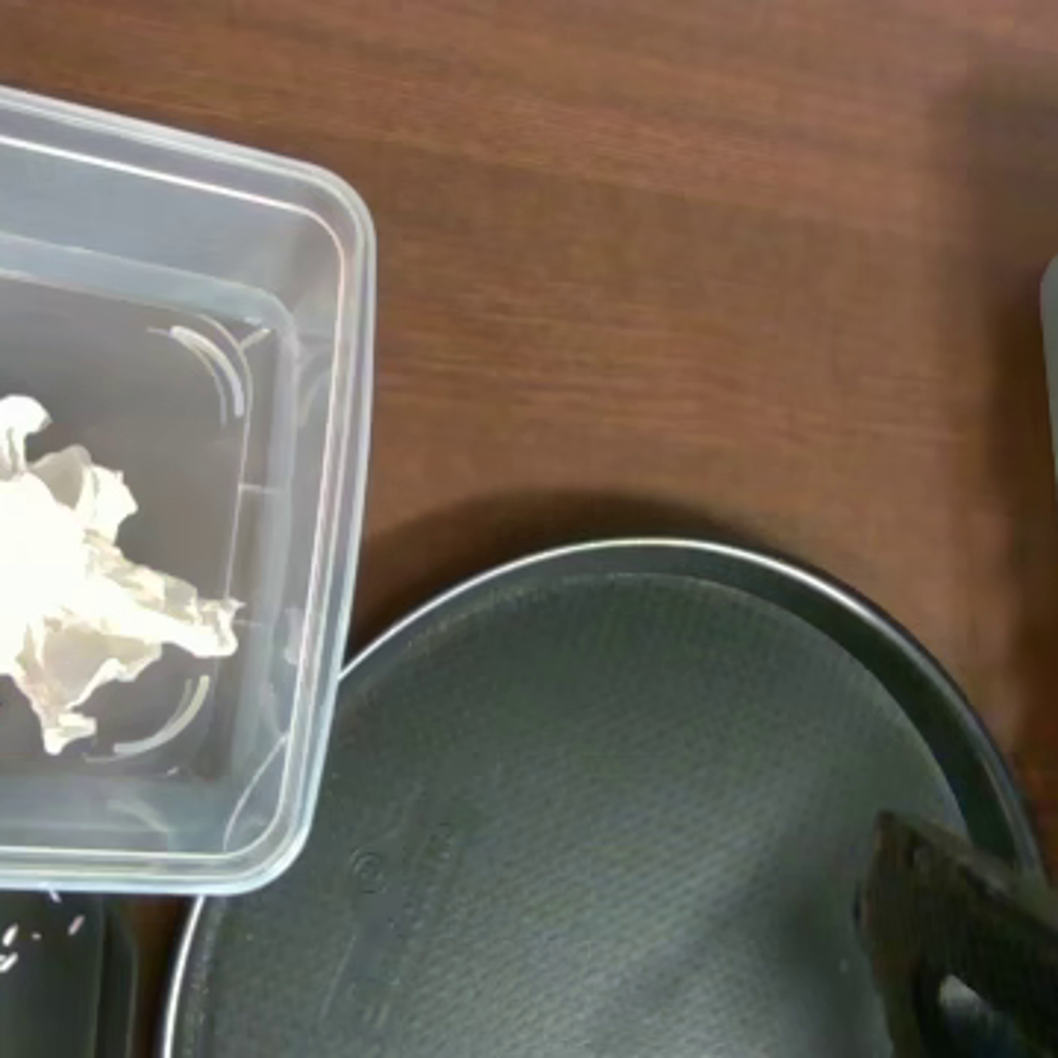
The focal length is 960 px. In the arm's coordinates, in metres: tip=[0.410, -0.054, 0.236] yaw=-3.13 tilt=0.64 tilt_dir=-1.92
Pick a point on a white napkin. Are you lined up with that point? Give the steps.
White napkin: at (60, 615)
Where the gripper would land if lowered vertically: (217, 720)
Offset right in the image ≈ -0.050 m
Offset up in the image ≈ 0.033 m
Image right, in the arm's axes = (cos(yaw), sin(yaw)) = (cos(-3.13), sin(-3.13)) = (-1.000, -0.012)
Image up, in the arm's axes = (-sin(yaw), cos(yaw)) = (0.012, -1.000)
Move = offset right * image right + offset up * image up = -0.050 * (-1.000, -0.012) + 0.033 * (0.012, -1.000) = (0.050, -0.032) m
Target = tip + move = (0.410, -0.054) + (0.050, -0.032) = (0.460, -0.086) m
Length of the move = sqrt(0.050^2 + (-0.032)^2) = 0.059 m
Lined up (within 0.02 m)? 0.059 >= 0.02, so no
